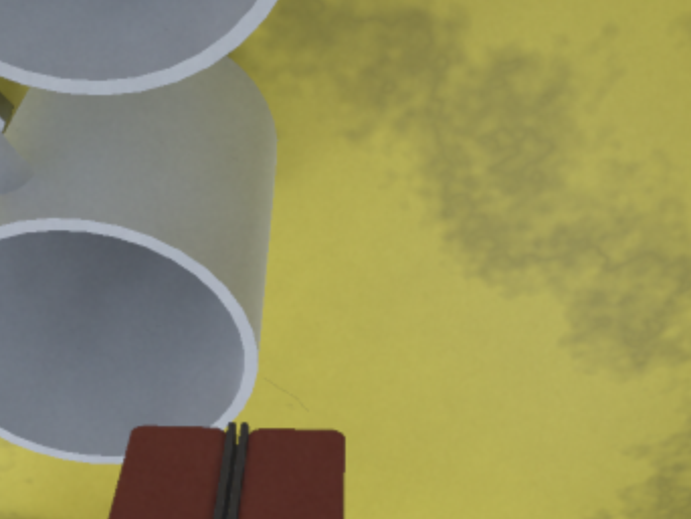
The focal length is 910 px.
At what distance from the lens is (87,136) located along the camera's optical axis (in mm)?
211

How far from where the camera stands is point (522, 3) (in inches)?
10.08

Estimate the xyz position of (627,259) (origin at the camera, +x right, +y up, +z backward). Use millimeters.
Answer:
(97, 0, -314)

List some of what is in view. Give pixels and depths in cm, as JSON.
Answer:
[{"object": "mug", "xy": [91, 301], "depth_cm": 27.2}]

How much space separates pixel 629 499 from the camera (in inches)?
15.67

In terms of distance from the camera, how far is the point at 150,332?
268 millimetres

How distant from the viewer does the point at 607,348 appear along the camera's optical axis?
0.341 meters

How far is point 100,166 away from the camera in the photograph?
201 millimetres

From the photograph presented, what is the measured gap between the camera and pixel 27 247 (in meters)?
0.265

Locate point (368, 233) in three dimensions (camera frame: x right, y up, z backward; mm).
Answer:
(8, 9, -306)

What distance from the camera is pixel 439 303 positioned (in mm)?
326
